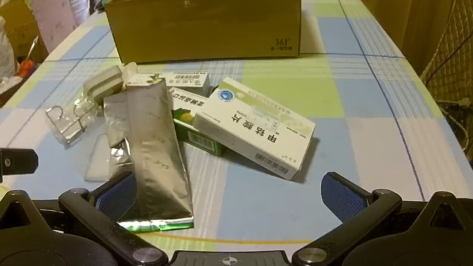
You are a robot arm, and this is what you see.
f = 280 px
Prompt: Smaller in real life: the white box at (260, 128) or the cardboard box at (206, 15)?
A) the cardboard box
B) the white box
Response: B

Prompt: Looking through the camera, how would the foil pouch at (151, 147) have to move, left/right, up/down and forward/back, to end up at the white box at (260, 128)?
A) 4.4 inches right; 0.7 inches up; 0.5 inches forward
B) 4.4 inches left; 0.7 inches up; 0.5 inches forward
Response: A

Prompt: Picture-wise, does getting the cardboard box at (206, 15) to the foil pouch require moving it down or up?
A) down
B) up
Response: A

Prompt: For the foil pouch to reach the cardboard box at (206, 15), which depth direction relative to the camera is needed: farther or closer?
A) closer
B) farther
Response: B

